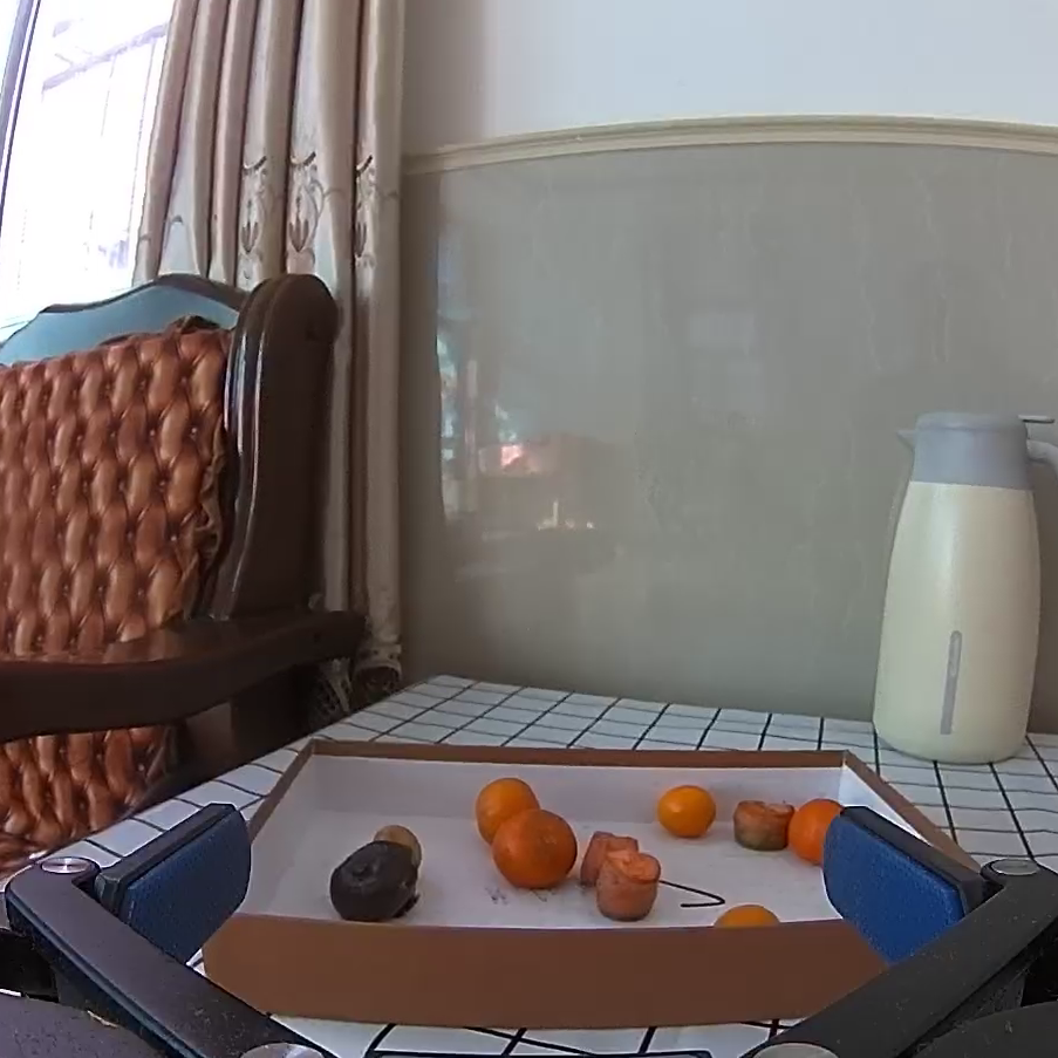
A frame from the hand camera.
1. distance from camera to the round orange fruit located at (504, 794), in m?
0.464
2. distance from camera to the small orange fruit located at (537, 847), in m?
0.423
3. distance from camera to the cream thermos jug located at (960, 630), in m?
0.611
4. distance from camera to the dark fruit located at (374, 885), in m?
0.381
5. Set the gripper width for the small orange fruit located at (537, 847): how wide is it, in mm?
42
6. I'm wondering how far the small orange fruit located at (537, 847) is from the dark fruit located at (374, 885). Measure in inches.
3.4
